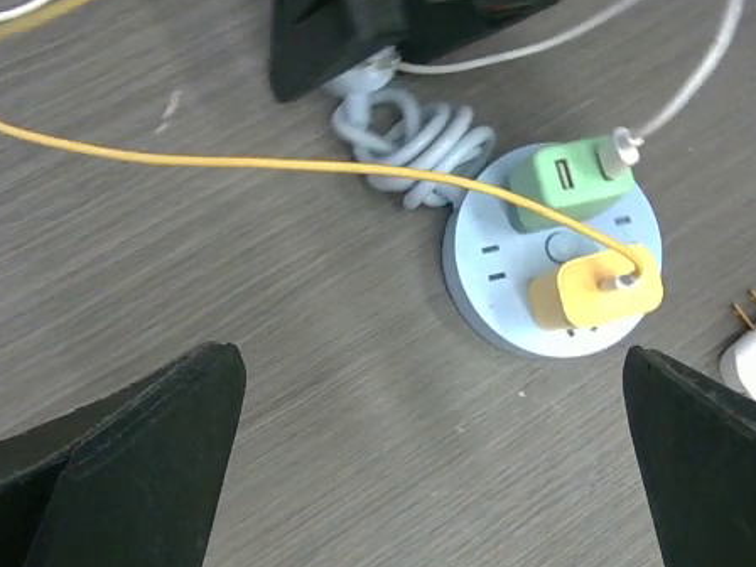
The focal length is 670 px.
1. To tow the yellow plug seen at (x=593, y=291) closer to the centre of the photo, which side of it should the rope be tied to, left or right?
left
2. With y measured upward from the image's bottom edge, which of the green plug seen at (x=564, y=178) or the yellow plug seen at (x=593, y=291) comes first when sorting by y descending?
the green plug
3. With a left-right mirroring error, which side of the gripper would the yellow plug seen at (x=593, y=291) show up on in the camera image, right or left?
left
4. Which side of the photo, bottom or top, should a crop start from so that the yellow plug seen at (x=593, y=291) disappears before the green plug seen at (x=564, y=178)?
bottom
